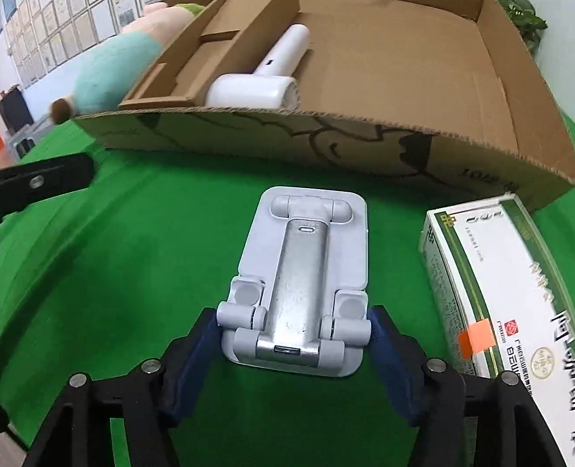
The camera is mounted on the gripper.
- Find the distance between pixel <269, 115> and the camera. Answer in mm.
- 111 millimeters
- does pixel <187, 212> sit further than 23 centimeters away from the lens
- No
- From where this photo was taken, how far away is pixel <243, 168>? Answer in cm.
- 15.9 centimeters
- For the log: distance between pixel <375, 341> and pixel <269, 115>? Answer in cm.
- 10.0 centimeters
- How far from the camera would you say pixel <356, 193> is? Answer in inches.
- 5.4 inches
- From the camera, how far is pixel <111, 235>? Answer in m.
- 0.146 meters
